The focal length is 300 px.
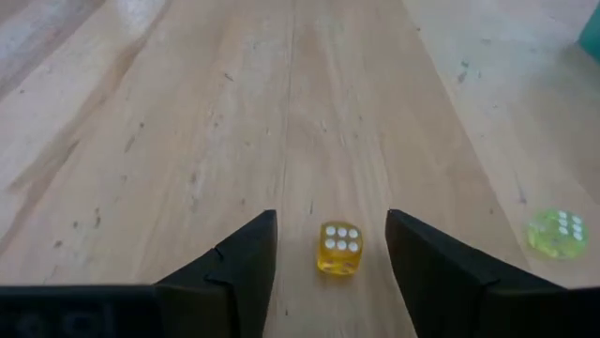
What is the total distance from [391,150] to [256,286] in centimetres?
10.7

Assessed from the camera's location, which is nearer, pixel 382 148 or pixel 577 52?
pixel 382 148

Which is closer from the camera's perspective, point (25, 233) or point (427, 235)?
point (427, 235)

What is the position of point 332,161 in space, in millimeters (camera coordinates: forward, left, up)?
(150, -15, 6)

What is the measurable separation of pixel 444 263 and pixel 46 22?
0.313m

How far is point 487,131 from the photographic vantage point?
0.562 ft

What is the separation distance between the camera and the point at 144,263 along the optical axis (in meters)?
0.111

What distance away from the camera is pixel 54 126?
0.155m

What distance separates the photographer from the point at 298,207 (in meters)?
0.130

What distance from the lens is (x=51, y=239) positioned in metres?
0.115

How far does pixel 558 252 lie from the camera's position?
0.118 meters

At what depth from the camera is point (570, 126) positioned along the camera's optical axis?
0.180m

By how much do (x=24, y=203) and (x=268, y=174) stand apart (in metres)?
0.101

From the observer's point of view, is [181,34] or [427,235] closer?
[427,235]

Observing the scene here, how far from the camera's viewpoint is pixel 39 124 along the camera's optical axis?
156mm

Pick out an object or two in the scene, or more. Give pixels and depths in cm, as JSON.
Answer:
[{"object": "small yellow die", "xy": [339, 246], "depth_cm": 10.3}]

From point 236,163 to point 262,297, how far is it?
75 mm

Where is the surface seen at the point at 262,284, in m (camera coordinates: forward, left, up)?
(0.082, 0.011, -0.030)
